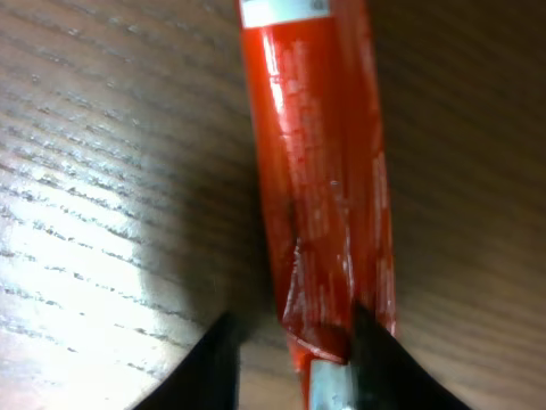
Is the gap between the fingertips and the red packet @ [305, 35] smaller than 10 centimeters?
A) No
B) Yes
B
